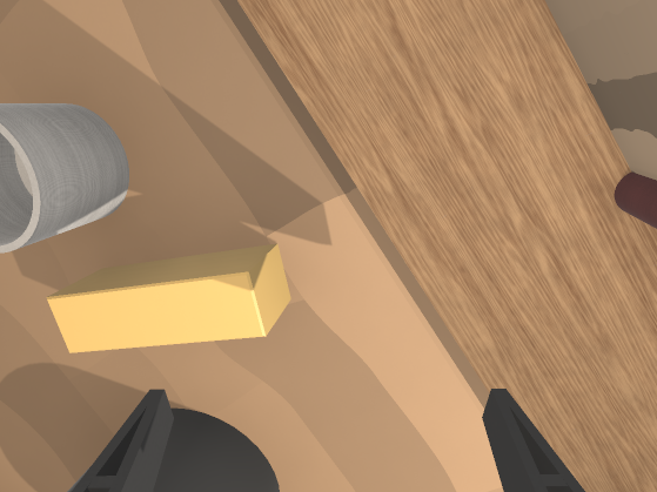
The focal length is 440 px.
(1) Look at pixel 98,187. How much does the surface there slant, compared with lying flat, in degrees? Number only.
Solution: 90
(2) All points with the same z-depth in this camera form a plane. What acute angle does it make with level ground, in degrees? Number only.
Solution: 21
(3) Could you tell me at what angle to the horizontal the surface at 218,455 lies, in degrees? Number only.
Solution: 90
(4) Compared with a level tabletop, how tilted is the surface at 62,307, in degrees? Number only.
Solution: 0
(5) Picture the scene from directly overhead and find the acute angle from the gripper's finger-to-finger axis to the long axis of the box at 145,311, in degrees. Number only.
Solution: 11
